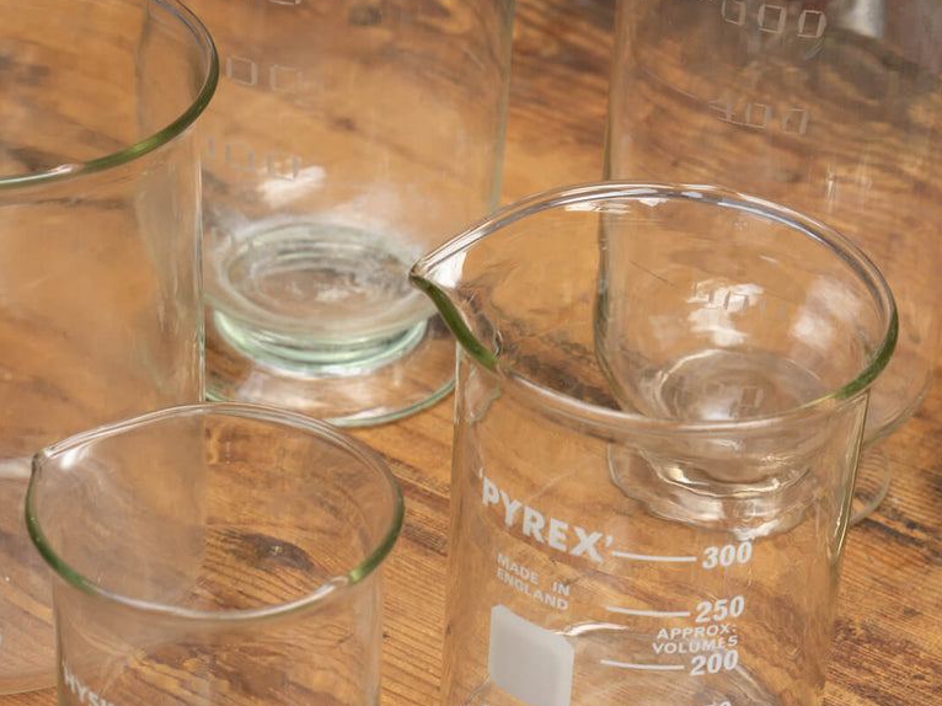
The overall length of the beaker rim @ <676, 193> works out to 9.1 centimeters.
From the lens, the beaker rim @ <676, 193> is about 60.9 centimeters away.
